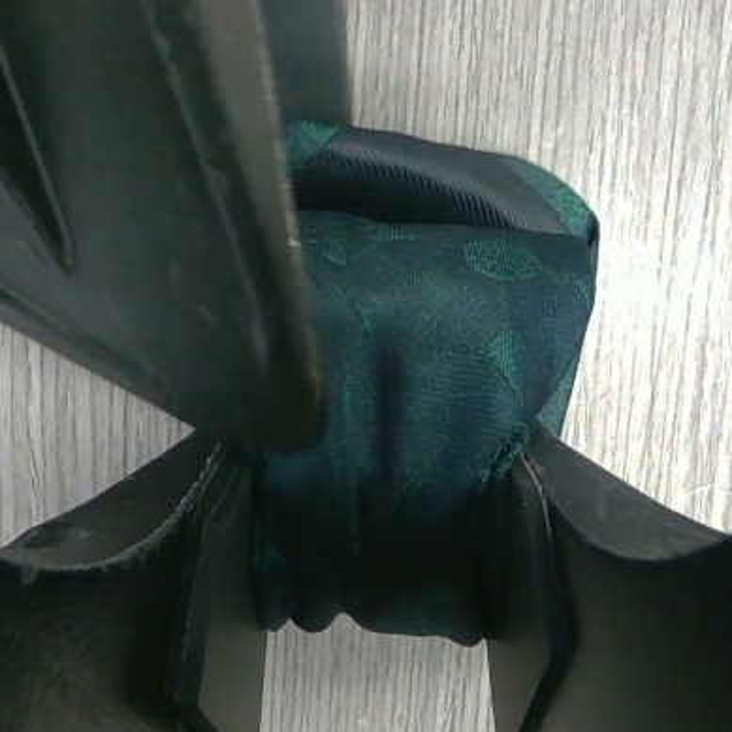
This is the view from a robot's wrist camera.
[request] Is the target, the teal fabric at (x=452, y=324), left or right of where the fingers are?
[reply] right
